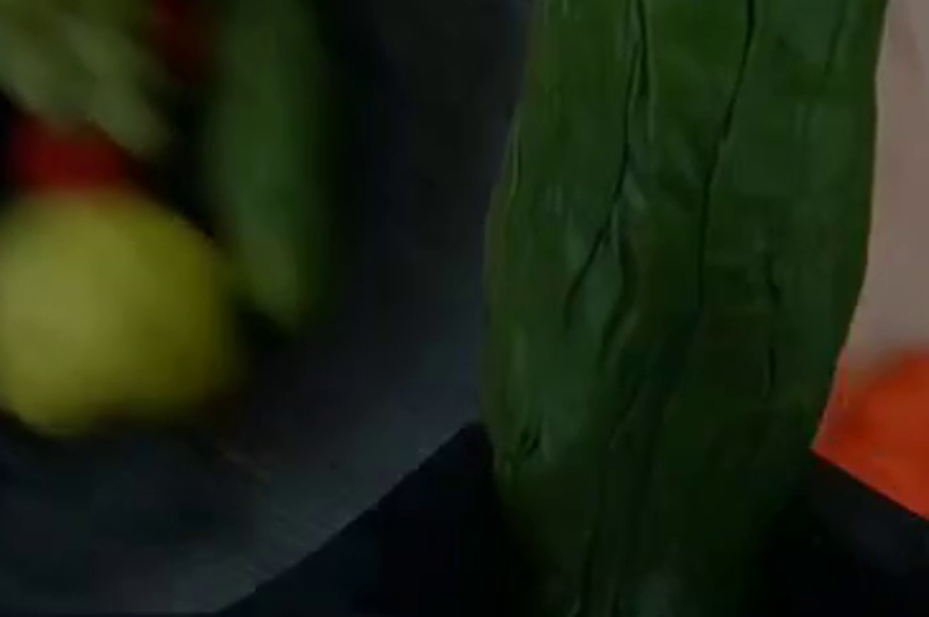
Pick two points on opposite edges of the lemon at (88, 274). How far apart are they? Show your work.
Physical size ≈ 6.8 cm
Endpoints: (77, 192), (109, 422)
Apparent size = sqrt((109 - 77)^2 + (422 - 192)^2) = 232 px
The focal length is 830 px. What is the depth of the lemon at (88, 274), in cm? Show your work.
Depth = focal length * physical size / apparent size = 830 * 6.8 / 232 = 24.3 cm
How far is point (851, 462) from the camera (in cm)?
26.4
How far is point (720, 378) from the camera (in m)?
0.074
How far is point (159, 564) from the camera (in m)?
0.292
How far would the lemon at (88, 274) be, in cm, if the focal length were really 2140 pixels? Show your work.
Depth = focal length * physical size / apparent size = 2140 * 6.8 / 232 = 62.7 cm
